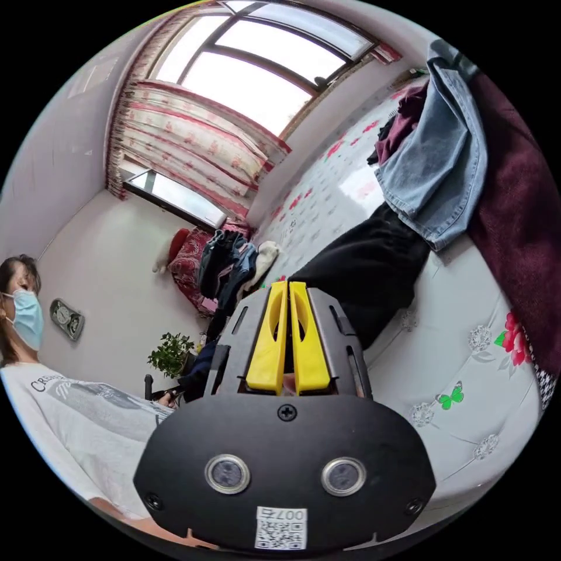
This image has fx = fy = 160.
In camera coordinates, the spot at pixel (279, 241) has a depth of 1.16 m.
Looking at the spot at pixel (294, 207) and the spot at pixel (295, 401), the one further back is the spot at pixel (294, 207).
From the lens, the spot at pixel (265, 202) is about 2.08 m away.
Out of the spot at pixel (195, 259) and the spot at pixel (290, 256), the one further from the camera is the spot at pixel (195, 259).
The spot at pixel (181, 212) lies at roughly 1.82 m from the camera.
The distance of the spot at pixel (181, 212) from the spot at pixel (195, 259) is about 0.75 m.
